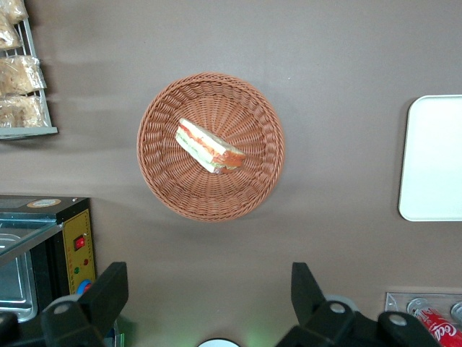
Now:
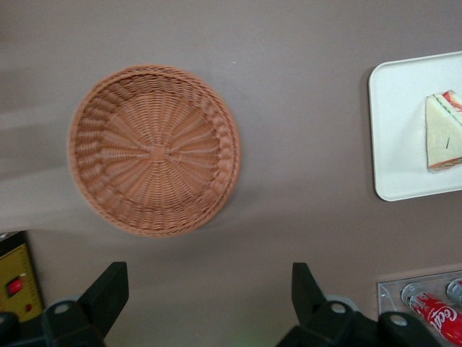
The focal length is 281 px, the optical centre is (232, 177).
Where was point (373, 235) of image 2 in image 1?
[390, 249]
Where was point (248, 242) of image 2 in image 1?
[276, 237]
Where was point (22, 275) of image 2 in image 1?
[84, 234]
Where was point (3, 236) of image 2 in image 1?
[74, 200]
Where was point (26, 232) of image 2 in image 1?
[90, 199]
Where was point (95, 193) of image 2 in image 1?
[154, 175]
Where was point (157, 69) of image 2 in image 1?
[224, 78]
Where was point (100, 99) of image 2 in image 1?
[171, 97]
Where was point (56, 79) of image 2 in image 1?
[134, 74]
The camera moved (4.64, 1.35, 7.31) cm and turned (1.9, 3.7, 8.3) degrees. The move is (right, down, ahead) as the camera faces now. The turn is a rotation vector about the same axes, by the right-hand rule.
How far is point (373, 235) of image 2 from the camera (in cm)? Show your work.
Same point in image 1: (390, 249)
Lens distortion: small
Corrected for the turn = (390, 249) rotated by (-1.9, -3.7, -8.3) degrees = (377, 235)
Parallax in x = 377 − 373 = 4 px, too small to triangulate
Estimated depth ≈ 57.5 cm
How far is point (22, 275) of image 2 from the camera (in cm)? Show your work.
Same point in image 1: (84, 234)
Lens distortion: small
Corrected for the turn = (84, 234) rotated by (-1.9, -3.7, -8.3) degrees = (70, 269)
Parallax in x = 70 − 22 = 48 px
Pixels from centre = 70 − 232 = -162 px
Depth = (focal length × move right − pixels from centre × move ahead) / parallax = (281 × 4.64 − (-162) × 7.31) / 48 = (1303.84 − (-1184.22)) / 48 = 2488.06 / 48 = 51.8 cm
